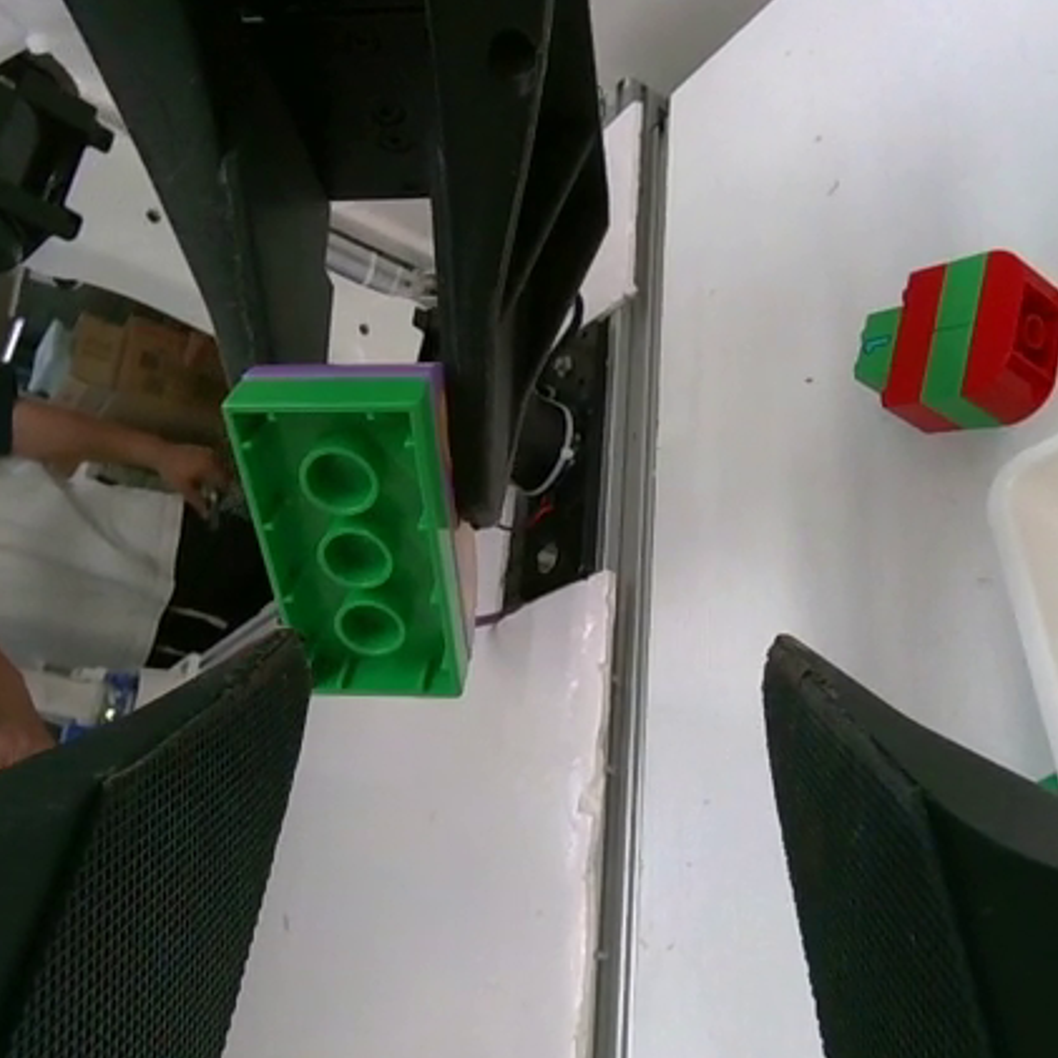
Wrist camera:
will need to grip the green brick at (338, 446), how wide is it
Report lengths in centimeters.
3.3cm
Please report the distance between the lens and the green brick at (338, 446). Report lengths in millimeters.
158mm
